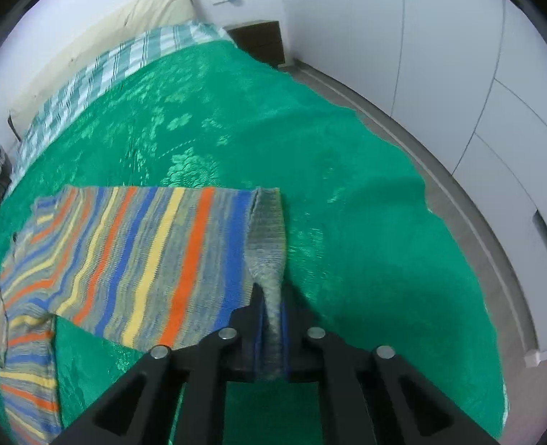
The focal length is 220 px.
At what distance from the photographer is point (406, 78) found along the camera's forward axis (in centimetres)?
63.7

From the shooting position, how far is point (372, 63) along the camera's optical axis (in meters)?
0.762

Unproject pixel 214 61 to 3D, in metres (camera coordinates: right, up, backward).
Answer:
(-0.122, 0.340, -0.364)

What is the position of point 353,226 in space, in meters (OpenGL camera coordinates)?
(0.048, -0.002, -0.128)

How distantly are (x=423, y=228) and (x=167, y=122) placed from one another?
0.280 meters

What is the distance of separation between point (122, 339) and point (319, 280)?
136 mm

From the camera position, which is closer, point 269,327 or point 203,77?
point 269,327

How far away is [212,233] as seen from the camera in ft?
0.451

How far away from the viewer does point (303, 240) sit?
0.130m

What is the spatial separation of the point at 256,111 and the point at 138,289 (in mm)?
190

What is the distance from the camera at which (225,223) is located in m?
0.140

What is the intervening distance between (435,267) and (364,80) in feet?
3.729

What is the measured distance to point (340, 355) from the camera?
0.200 feet

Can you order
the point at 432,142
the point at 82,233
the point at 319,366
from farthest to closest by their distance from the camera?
the point at 432,142, the point at 82,233, the point at 319,366

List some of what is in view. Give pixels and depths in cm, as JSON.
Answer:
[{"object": "grey sleeve cuff", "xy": [266, 237], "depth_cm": 13.1}]

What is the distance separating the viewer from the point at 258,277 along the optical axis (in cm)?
11.6

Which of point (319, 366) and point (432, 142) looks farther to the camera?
point (432, 142)

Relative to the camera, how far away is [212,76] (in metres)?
0.295
